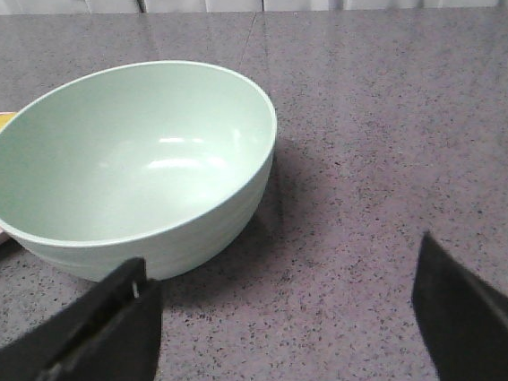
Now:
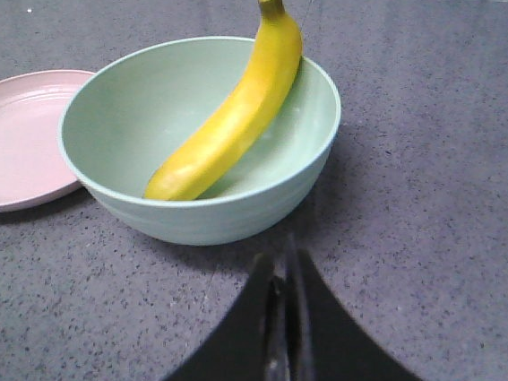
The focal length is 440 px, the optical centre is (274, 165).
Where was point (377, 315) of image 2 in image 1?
[336, 335]
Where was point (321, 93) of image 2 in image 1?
[258, 111]
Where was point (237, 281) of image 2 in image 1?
[188, 318]
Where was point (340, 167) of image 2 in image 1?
[290, 183]
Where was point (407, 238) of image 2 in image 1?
[361, 249]
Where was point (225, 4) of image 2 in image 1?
[166, 32]
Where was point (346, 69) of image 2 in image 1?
[291, 85]
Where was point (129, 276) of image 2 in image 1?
hidden
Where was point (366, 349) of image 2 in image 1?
on the gripper
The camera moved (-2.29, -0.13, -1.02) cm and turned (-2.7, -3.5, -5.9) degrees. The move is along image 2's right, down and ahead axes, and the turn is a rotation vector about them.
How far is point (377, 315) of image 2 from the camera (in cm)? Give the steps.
Same point in image 1: (336, 335)
Lens distortion: small
Without the rotation = (336, 335) rotated by (2.7, 3.5, 5.9) degrees = (346, 320)
Shift in x = 346 - 377 = -31 px
Pixels from centre = 346 - 274 = 72 px
Depth = (focal length * move right - pixels from centre * move ahead) / shift = (440 * (-2.29) - 72 * (-1.02)) / (-31) = (-1007.6 - (-73.44)) / (-31) = -934.16 / (-31) = 30.1 cm
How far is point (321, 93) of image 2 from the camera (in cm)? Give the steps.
Same point in image 1: (258, 111)
Lens distortion: small
Without the rotation = (258, 111) rotated by (2.7, 3.5, 5.9) degrees = (292, 90)
Shift in x = 292 - 321 = -29 px
Pixels from centre = 292 - 274 = 18 px
Depth = (focal length * move right - pixels from centre * move ahead) / shift = (440 * (-2.29) - 18 * (-1.02)) / (-29) = (-1007.6 - (-18.36)) / (-29) = -989.24 / (-29) = 34.1 cm
